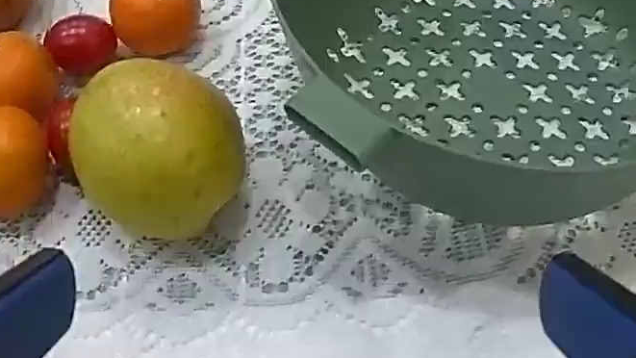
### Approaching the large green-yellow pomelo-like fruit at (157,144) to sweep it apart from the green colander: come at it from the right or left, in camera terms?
right

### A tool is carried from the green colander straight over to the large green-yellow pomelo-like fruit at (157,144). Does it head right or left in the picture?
left

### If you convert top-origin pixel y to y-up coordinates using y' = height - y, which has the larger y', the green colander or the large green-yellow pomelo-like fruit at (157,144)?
the green colander

